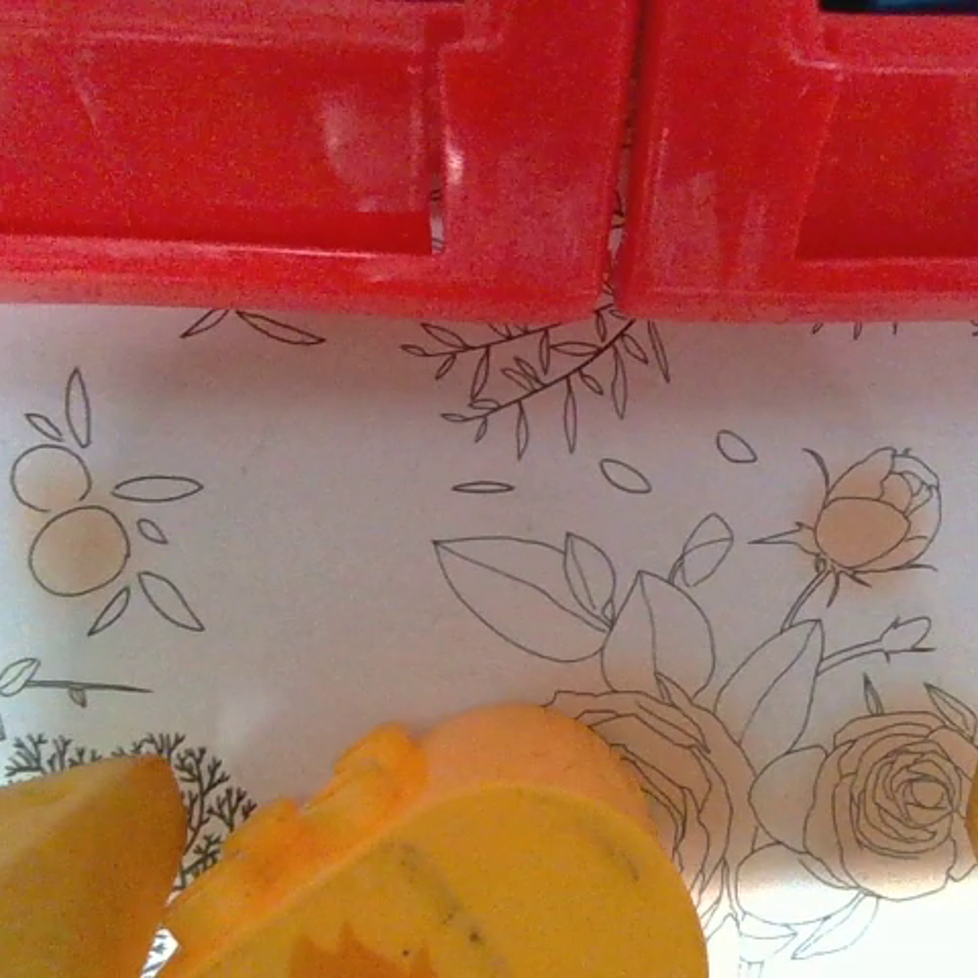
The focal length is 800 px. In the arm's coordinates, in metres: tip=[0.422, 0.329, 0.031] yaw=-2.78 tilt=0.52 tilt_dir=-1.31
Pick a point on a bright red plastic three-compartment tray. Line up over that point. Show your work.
Bright red plastic three-compartment tray: at (524, 184)
Where the gripper would land: (578, 791)
Error right in the picture ≈ -0.005 m
Error up in the picture ≈ 0.060 m
Picture right, in the arm's axes = (cos(yaw), sin(yaw)) = (cos(-2.78), sin(-2.78)) = (-0.935, -0.354)
Picture up, in the arm's axes = (-sin(yaw), cos(yaw)) = (0.354, -0.935)
Move = error right × picture right + error up × picture up = -0.005 × (-0.935, -0.354) + 0.060 × (0.354, -0.935) = (0.026, -0.054) m
New position = tip + move = (0.422, 0.329) + (0.026, -0.054) = (0.448, 0.275) m
Length of the move = √(0.026² + (-0.054)²) = 0.060 m
Lined up before the move (within 0.02 m)? 0.060 ≥ 0.02, so no
